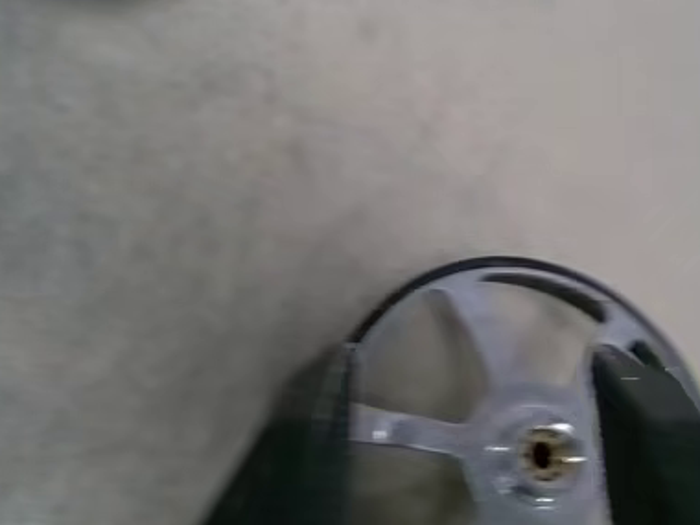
Input: Which is farther out, the spot at (170, 78) or the spot at (229, 500)?
A: the spot at (229, 500) B: the spot at (170, 78)
Output: B
Input: What's the distance to the spot at (290, 63) from the camera position?
A: 10.5 inches B: 5.7 inches C: 3.1 inches
Output: B
Input: Along the viewing direction, how far away is the spot at (310, 500)?
A: 1.5 inches B: 2.8 inches
Output: B
Input: Need the farther of the spot at (630, 395) and the spot at (201, 116) from the camera.
A: the spot at (630, 395) B: the spot at (201, 116)
Output: B
Input: how far away is the spot at (291, 221) from the camera in this shot
A: 8.4 inches B: 5.3 inches
Output: B
Input: need distance the spot at (229, 500) to the spot at (290, 63)
A: 8.3 inches B: 18.2 inches C: 39.7 inches D: 3.8 inches
Output: D
